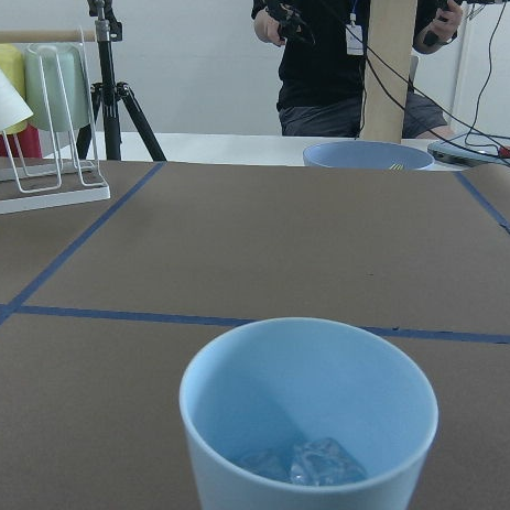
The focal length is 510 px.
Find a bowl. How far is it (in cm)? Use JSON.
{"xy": [336, 154], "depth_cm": 85.0}
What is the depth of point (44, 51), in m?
0.54
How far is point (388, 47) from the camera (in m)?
1.17
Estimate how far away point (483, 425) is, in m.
0.26
